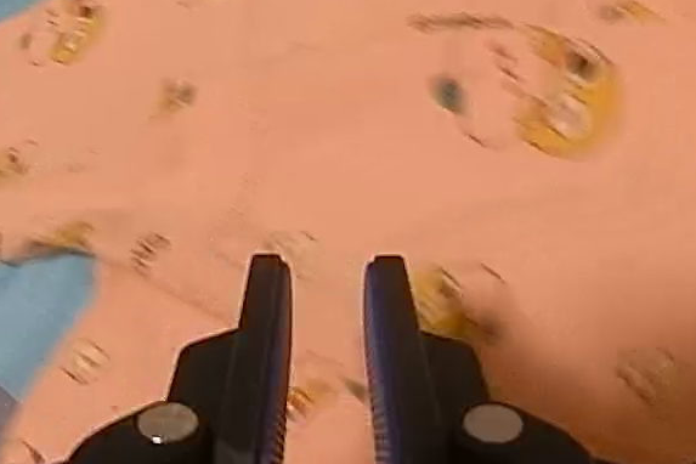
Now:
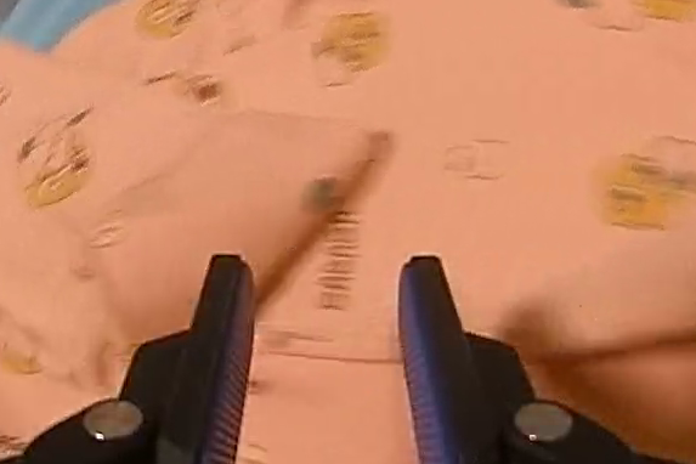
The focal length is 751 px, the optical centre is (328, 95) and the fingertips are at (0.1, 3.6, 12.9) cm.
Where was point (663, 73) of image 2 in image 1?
out of view
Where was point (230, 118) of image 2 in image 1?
[630, 116]
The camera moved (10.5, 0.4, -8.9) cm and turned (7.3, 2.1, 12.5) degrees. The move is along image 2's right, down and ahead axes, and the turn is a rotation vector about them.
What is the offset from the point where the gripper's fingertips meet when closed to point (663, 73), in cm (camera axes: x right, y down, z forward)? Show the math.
In image 1: out of view, so can't triangulate
Depth ≈ 17.7 cm
Right of the camera ≈ 8.5 cm
Down from the camera ≈ -0.6 cm
Offset = (right, down, depth) - fingertips = (8.5, -0.6, 17.7) - (0.1, 3.6, 12.9) = (8.4, -4.2, 4.8) cm
Between the fingers? no
